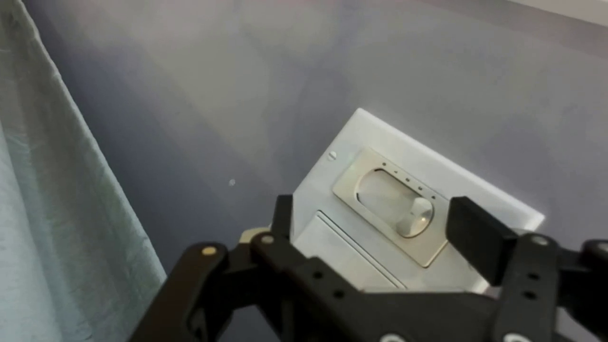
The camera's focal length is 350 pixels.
* **depth at the spot at pixel <268, 169>:** 25 cm
* **the flat rocker at <339, 251> vs the spot at pixel <44, 184> closest:** the flat rocker at <339, 251>
* **the cream dimmer switch at <348, 187> camera distance:** 20 cm
* **sensor-to-spot at pixel <265, 171> distance:** 25 cm
* **the spot at pixel <51, 235> distance to camera:** 27 cm
* **the spot at pixel <279, 99> depth estimate:** 26 cm
* **straight-line distance the cream dimmer switch at <348, 187> to the flat rocker at <339, 251>:** 4 cm
